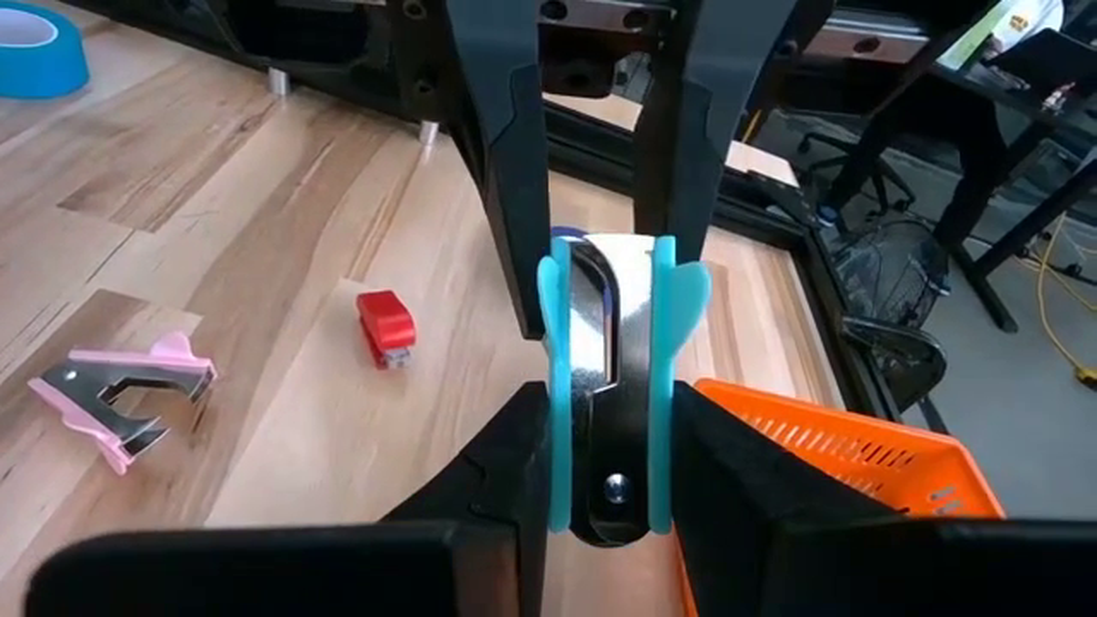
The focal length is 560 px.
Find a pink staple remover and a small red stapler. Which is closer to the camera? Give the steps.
Pink staple remover: at (119, 398), depth ≈ 20.7 cm
Small red stapler: at (384, 329), depth ≈ 25.3 cm
Depths: 20.7 < 25.3
Answer: pink staple remover
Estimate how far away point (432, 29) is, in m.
0.118
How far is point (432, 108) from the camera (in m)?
0.139
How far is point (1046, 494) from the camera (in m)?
1.790
